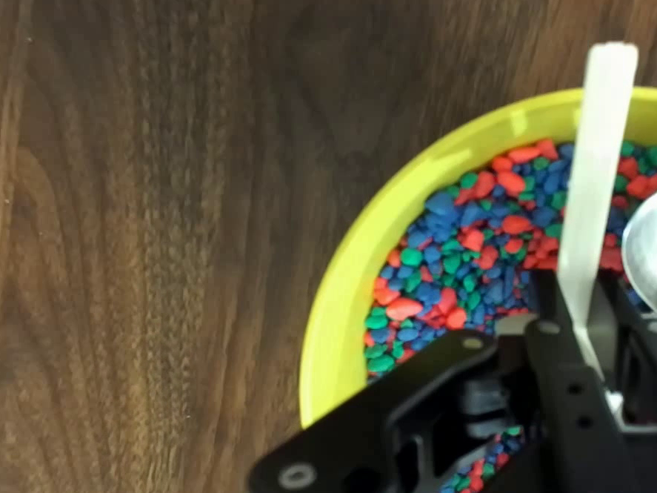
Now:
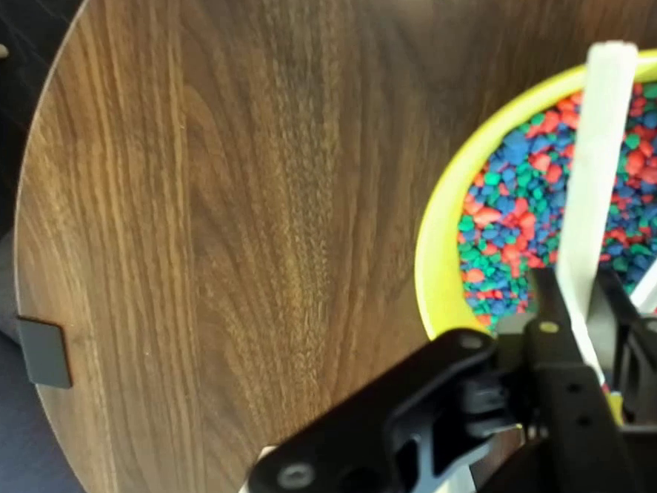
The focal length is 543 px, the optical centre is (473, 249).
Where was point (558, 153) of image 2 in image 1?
[494, 230]
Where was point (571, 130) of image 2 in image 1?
[509, 197]
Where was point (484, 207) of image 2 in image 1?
[400, 297]
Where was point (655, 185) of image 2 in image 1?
[612, 269]
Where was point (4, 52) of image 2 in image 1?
out of view
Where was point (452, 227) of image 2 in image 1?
[357, 322]
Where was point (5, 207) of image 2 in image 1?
out of view
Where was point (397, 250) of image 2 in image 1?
[286, 368]
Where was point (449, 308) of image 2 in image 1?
hidden
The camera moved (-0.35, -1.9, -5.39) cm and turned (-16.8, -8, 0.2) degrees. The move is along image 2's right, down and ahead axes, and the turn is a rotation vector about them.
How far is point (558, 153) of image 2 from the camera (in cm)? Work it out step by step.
In image 1: (494, 230)
Lens distortion: small
Corrected for the turn = (494, 230) rotated by (16.8, 8, -0.2) degrees = (574, 62)
Parallax in y = 62 − 153 = -91 px
Pixels from centre = 62 − 249 = -187 px
Depth = (focal length × move down − pixels from centre × move ahead) ÷ parallax = (543 × (-1.9) − (-187) × (-5.39)) ÷ (-91) = (-1031.7 − 1007.93) ÷ (-91) = -2039.63 ÷ (-91) = 22.4 cm
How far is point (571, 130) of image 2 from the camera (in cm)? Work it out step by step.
In image 1: (509, 197)
Lens distortion: small
Corrected for the turn = (509, 197) rotated by (16.8, 8, -0.2) degrees = (592, 23)
Parallax in y = 23 − 130 = -107 px
Pixels from centre = 23 − 249 = -226 px
Depth = (focal length × move down − pixels from centre × move ahead) ÷ parallax = (543 × (-1.9) − (-226) × (-5.39)) ÷ (-107) = (-1031.7 − 1218.14) ÷ (-107) = -2249.84 ÷ (-107) = 21.0 cm
